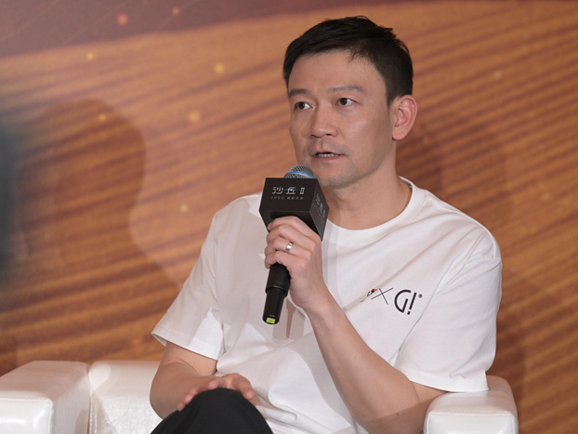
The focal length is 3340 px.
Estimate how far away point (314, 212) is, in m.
4.593
